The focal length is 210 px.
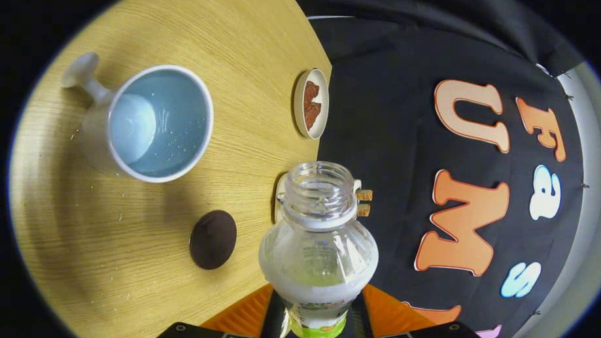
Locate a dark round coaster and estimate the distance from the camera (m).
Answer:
[212,239], 0.275 m

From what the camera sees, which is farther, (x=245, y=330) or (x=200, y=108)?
(x=200, y=108)

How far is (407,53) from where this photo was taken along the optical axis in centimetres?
64.0

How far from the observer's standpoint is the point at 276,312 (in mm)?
92

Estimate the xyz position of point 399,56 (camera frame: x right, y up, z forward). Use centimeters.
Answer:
(35.8, 51.1, 65.0)

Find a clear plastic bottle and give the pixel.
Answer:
(318, 248)

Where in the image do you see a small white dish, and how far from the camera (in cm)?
(311, 102), 53.9 cm

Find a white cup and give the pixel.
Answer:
[157,123]

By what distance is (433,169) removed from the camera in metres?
0.553

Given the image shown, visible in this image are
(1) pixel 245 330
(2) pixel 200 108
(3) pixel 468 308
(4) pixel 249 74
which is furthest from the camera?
(3) pixel 468 308

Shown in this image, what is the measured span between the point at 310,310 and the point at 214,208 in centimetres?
24.8

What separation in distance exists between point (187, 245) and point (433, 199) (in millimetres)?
618

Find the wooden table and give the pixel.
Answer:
(111,278)

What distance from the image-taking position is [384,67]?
2.178 ft

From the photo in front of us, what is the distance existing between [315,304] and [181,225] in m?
0.217

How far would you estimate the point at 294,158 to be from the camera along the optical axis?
21.11 inches

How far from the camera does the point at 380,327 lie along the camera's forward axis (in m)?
0.067

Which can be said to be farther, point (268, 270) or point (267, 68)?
point (267, 68)

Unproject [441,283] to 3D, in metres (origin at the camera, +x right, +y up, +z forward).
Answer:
(0.454, -0.412, 0.484)

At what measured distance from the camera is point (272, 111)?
410 mm

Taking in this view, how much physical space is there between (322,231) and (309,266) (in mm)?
19

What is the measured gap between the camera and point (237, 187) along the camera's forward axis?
34.8cm
